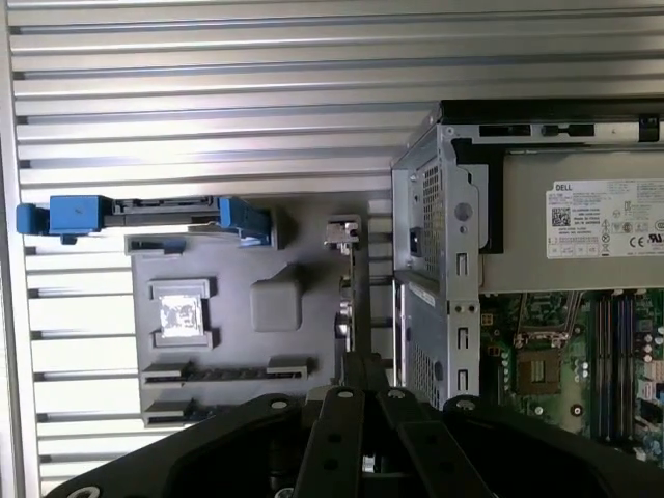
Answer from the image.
### Tell me how far it is between pixel column 114, row 306 and pixel column 140, row 266.
[A] 4.9 cm
[B] 2.1 cm
[C] 3.2 cm
A

### Work out how far pixel column 586, row 200 is from pixel column 206, row 190.
[A] 17.7 cm
[B] 29.7 cm
[C] 49.9 cm
B

### Is pixel column 586, row 200 nearer to the camera than pixel column 140, row 266, or the other way round?
[A] pixel column 586, row 200
[B] pixel column 140, row 266
A

### Can you tell if pixel column 536, row 328 is more than 90 cm away from the camera?
[A] No
[B] Yes
A

### Judging from the image, how far is pixel column 536, row 328 from pixel column 70, row 434?
[A] 9.7 cm
[B] 20.8 cm
[C] 4.5 cm
[D] 44.6 cm
D

### Estimate the camera's range to pixel column 114, row 306.
[A] 16.4 cm
[B] 37.8 cm
[C] 10.8 cm
[D] 24.9 cm
B

